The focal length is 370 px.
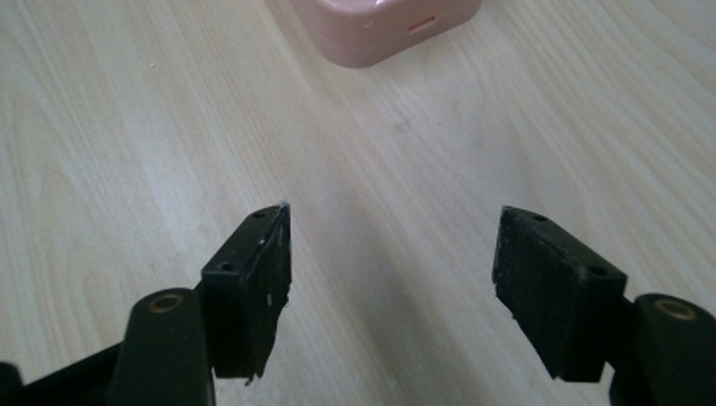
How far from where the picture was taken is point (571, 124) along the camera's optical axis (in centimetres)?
16.4

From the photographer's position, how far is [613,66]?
0.170m

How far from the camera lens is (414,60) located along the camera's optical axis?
0.171 metres

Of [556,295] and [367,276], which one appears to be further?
[367,276]

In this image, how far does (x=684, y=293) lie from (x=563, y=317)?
0.401 ft

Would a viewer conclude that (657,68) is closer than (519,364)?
No

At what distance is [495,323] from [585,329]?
82 millimetres

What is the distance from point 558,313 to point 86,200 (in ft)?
0.587

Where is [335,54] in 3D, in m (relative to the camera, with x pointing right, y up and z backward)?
(-0.010, 0.066, -0.164)

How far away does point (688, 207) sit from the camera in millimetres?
156

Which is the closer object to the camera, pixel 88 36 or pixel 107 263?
pixel 107 263

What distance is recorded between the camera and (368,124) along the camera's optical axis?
164 mm

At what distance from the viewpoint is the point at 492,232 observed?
154 millimetres

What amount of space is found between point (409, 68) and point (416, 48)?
1.1cm

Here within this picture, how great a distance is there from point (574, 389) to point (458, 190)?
0.281ft

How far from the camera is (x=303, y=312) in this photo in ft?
0.482

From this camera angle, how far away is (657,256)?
152mm

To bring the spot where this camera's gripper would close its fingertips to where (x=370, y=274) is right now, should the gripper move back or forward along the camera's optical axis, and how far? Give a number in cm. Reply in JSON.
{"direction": "forward", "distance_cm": 3.8}

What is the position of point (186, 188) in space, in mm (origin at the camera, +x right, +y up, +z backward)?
(-73, 6, -158)

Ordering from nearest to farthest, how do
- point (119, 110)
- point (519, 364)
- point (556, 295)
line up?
point (556, 295)
point (519, 364)
point (119, 110)

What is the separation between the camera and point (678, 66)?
170 millimetres

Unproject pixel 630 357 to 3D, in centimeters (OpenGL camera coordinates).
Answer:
(4.5, -2.6, -6.0)

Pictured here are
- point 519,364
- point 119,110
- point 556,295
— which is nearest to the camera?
point 556,295

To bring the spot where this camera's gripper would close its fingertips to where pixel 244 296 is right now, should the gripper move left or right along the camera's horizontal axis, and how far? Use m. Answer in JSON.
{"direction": "left", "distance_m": 0.029}

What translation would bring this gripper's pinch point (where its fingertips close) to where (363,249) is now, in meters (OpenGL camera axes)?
(-0.006, -0.013, -0.040)

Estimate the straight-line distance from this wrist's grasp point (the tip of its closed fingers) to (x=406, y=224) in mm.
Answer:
44

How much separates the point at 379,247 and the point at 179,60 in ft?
0.416
